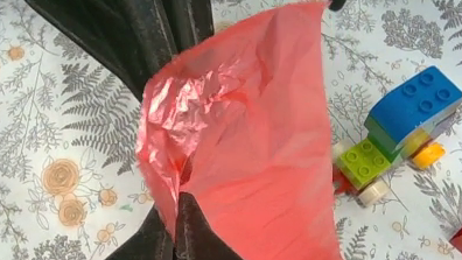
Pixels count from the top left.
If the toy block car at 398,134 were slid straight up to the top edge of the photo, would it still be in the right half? yes
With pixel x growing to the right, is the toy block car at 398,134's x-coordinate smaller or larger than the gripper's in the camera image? larger
